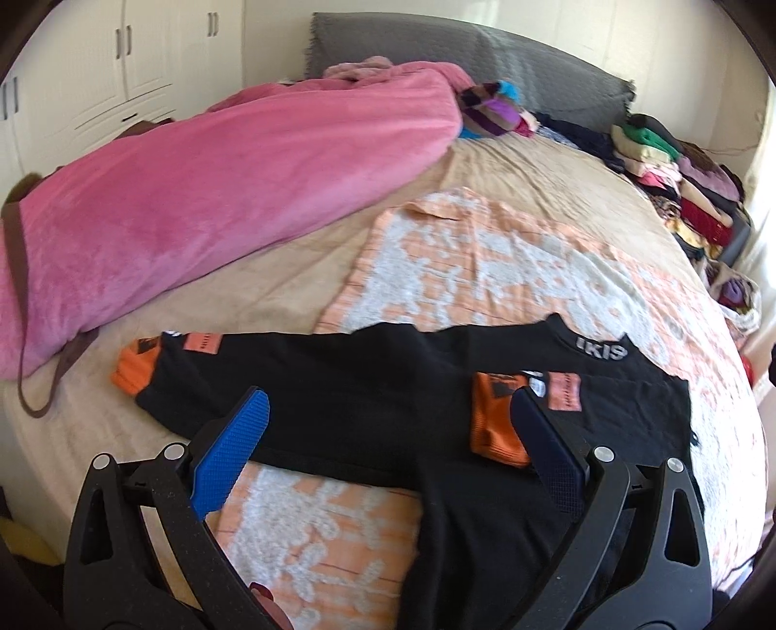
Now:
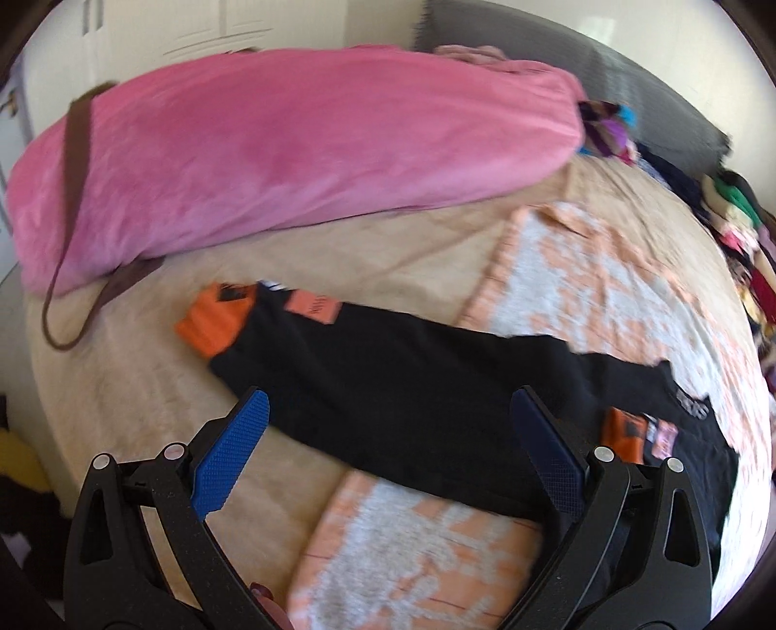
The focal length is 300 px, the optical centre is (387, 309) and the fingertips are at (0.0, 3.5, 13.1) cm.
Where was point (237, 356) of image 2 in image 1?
[153, 391]
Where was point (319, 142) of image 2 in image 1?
[186, 210]
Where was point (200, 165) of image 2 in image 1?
[105, 251]
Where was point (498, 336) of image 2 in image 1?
[345, 333]
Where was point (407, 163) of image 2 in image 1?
[261, 206]
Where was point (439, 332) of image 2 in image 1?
[297, 341]
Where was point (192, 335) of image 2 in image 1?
[123, 383]
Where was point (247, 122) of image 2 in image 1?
[130, 209]
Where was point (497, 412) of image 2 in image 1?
[350, 398]
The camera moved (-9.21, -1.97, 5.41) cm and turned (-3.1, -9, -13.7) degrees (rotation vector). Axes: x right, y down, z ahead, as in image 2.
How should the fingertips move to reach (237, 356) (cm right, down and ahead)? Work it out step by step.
Match in image 1: (153, 391)
Lens distortion: too large to triangulate
Estimated depth ~ 20.7 cm
Right of the camera ~ -11.5 cm
Down from the camera ~ 3.5 cm
Offset = (right, down, depth) - fingertips = (-11.5, 3.5, 20.7) - (0.0, 3.5, 13.1) = (-11.5, 0.0, 7.6) cm
Between the fingers? no
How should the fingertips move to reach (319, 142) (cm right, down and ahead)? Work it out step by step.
Match in image 1: (186, 210)
Lens distortion: too large to triangulate
Estimated depth ~ 25.6 cm
Right of the camera ~ -6.7 cm
Down from the camera ~ -16.4 cm
Offset = (right, down, depth) - fingertips = (-6.7, -16.4, 25.6) - (0.0, 3.5, 13.1) = (-6.7, -19.9, 12.5) cm
Between the fingers? no
